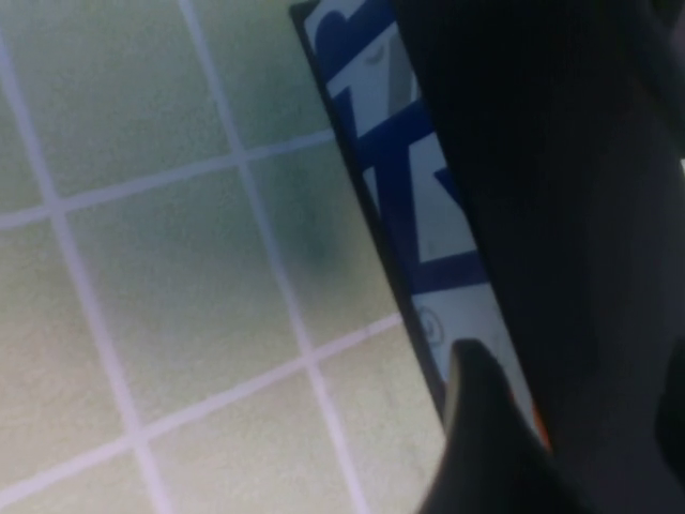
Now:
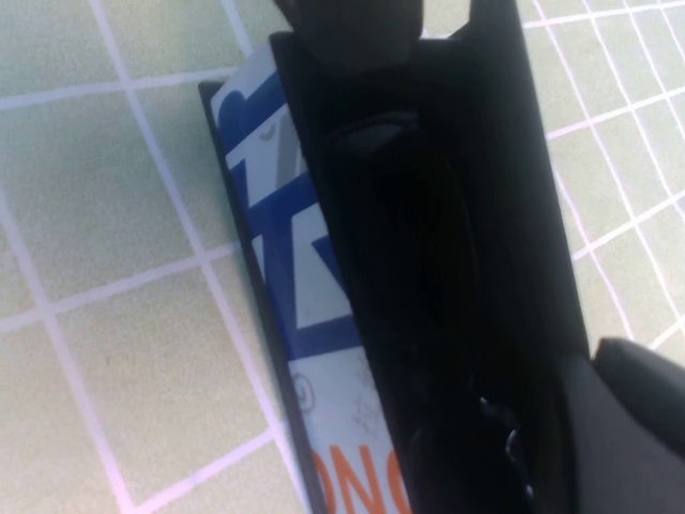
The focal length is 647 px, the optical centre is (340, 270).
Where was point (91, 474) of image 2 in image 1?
[273, 316]
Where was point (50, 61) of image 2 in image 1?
out of view
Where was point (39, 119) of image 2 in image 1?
out of view
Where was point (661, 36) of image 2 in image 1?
out of view
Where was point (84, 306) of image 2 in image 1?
[268, 158]
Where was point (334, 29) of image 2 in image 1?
out of view
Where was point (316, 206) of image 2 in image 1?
moved
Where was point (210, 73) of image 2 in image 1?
out of view
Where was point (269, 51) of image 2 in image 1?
out of view
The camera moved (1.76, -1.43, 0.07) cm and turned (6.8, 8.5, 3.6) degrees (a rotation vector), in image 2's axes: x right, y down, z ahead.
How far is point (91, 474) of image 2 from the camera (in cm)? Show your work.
In image 1: (273, 316)
Lens distortion: small
Corrected for the turn = (273, 316) rotated by (-6.8, -8.5, -3.6) degrees = (177, 404)
Disparity in x = 177 - 91 = 86 px
Pixels from centre = 177 - 340 = -163 px
Depth = (focal length * move right - pixels from centre * move ahead) / disparity = (647 * 1.76 - (-163) * 0.07) / 86 = (1138.72 - (-11.41)) / 86 = 1150.13 / 86 = 13.4 cm
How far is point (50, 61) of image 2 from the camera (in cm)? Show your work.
In image 1: out of view, so can't triangulate
Estimated depth ≈ 15.6 cm
